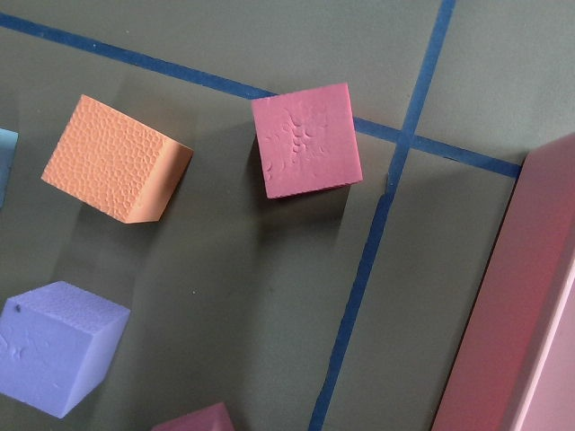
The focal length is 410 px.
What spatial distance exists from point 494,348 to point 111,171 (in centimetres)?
25.7

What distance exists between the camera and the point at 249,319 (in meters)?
0.31

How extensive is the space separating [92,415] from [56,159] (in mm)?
199

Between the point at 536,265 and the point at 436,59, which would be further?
the point at 436,59

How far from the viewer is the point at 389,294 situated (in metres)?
0.30

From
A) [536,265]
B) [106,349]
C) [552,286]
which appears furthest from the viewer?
[106,349]

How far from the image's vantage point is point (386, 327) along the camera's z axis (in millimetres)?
306

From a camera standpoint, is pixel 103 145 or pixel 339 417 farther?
pixel 339 417

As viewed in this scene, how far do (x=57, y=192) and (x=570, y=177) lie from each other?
343 millimetres

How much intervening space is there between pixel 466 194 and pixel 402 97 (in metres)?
0.09

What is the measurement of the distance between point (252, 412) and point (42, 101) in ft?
0.93

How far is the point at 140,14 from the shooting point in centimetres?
30.7

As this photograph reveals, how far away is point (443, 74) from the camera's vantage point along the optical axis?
0.30 m

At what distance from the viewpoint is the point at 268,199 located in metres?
0.31

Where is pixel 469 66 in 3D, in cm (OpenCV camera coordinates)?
(13.2, -10.7, 30.0)

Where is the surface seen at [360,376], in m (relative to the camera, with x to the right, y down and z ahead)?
(0.054, 0.121, 0.308)

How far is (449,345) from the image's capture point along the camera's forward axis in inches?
12.03

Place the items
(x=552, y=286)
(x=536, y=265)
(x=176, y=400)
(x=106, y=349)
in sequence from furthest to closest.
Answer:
(x=176, y=400)
(x=106, y=349)
(x=536, y=265)
(x=552, y=286)

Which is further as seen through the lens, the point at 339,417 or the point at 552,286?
the point at 339,417

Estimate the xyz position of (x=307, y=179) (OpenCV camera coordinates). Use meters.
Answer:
(0.012, -0.021, 0.245)

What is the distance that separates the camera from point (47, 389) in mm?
261

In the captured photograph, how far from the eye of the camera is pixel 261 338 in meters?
0.31

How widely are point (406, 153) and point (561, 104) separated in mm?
117
